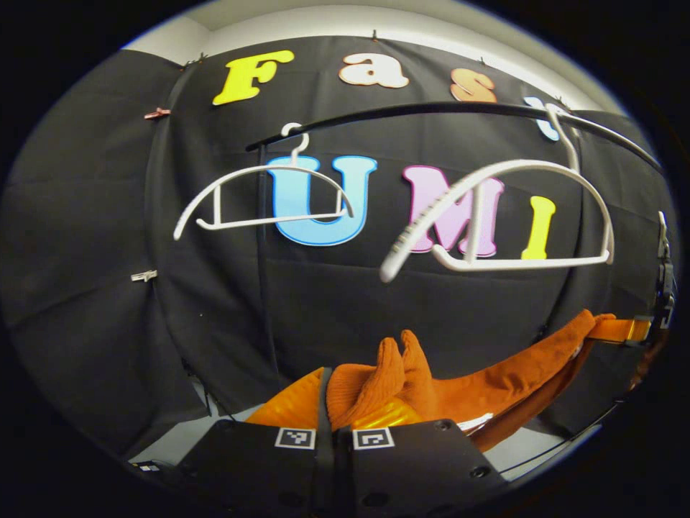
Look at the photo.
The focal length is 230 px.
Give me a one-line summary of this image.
A fisheye view of a gripper holding orange fabric in front of a clothes rail with hangers and colorful letters on a black backdrop.

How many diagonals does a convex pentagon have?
Five

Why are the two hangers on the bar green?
They aren't green, both hangers are white.

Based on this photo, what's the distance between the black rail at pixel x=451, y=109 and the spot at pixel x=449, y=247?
22.1 inches

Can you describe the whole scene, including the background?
Black cloth covers the background, with colorful cutout letters stuck on it and pale wall showing above. A dark rail with a couple of hangers runs across the middle. At the bottom, a gripper with orange fingers and square black-and-white markers holds a rust-orange piece of fabric.

